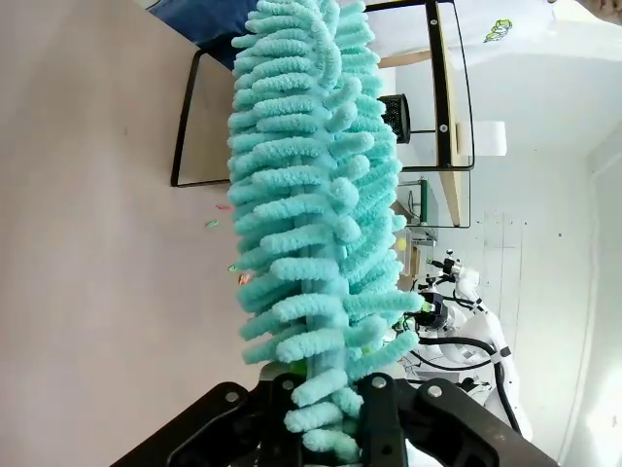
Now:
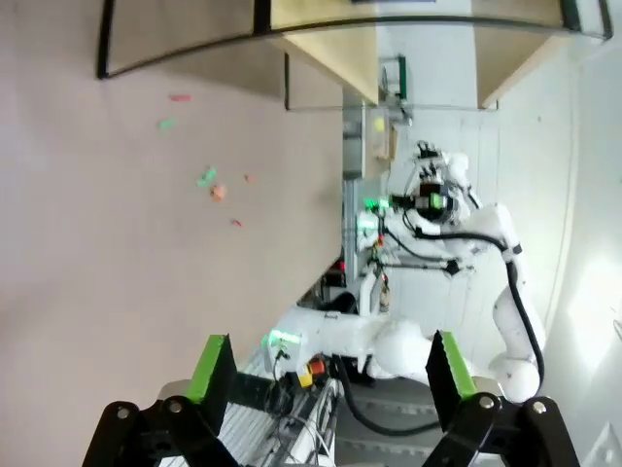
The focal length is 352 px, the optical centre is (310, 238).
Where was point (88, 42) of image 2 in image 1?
[168, 160]
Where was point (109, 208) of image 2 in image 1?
[167, 272]
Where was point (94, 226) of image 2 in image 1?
[156, 280]
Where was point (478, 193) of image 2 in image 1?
[498, 310]
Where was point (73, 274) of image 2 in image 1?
[137, 307]
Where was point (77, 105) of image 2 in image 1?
[157, 201]
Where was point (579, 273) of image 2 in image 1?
[599, 383]
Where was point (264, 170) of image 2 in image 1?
hidden
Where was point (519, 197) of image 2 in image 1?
[540, 314]
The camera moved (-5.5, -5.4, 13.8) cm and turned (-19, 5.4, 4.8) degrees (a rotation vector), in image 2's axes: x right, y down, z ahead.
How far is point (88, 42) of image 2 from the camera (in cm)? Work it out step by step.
Same point in image 1: (168, 160)
Lens distortion: too large to triangulate
Depth ~ 21.5 cm
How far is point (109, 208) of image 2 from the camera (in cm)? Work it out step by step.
Same point in image 1: (167, 272)
Lens distortion: too large to triangulate
Depth ~ 26.8 cm
